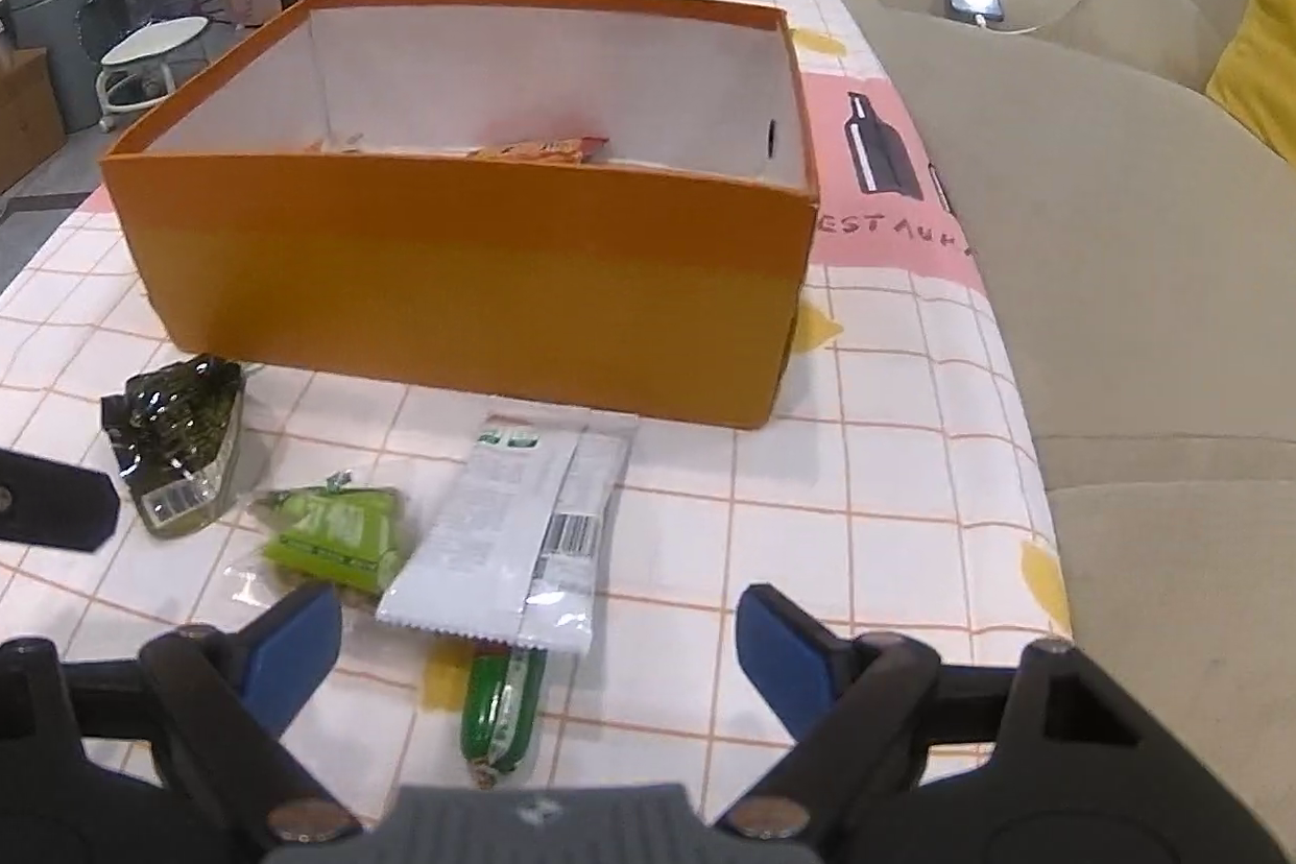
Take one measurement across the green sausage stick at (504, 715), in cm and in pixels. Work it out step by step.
Real size ~ 2.2 cm
Edges: (462, 708), (534, 720)
Size in pixels = sqrt((534 - 462)**2 + (720 - 708)**2) = 73 px
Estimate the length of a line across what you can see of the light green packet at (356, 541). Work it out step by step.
Real size ~ 4.6 cm
Edges: (271, 532), (409, 547)
Size in pixels = sqrt((409 - 271)**2 + (547 - 532)**2) = 139 px
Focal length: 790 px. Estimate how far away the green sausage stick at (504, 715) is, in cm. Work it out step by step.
Distance from the camera = focal length * real size / size in pixels = 790 * 2.2 / 73 = 23.8 cm
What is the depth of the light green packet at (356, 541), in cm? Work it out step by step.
Distance from the camera = focal length * real size / size in pixels = 790 * 4.6 / 139 = 26.1 cm
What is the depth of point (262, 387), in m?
0.355
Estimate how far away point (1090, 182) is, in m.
0.491
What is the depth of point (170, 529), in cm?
29.3
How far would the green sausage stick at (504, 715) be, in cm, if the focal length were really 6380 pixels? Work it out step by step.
Distance from the camera = focal length * real size / size in pixels = 6380 * 2.2 / 73 = 192.3 cm
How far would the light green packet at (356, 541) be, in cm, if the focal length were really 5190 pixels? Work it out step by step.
Distance from the camera = focal length * real size / size in pixels = 5190 * 4.6 / 139 = 171.8 cm
